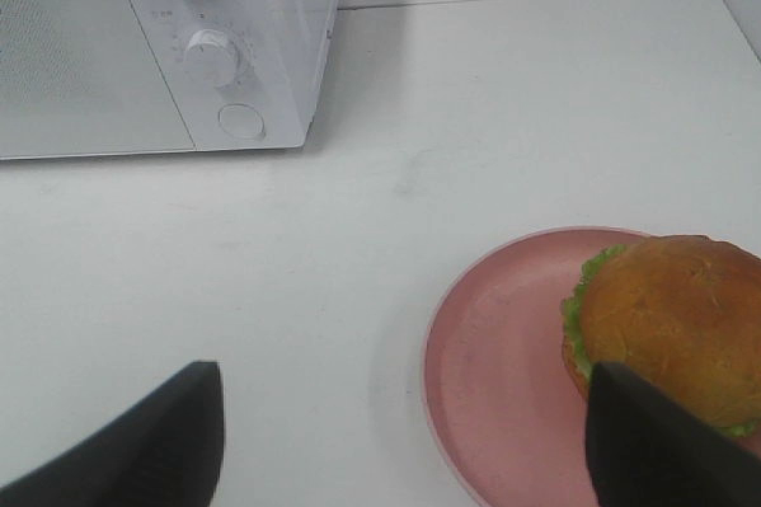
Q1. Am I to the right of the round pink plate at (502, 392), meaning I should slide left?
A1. No

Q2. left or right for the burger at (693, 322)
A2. Right

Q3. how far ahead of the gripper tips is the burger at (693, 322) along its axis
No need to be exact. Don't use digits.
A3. Six inches

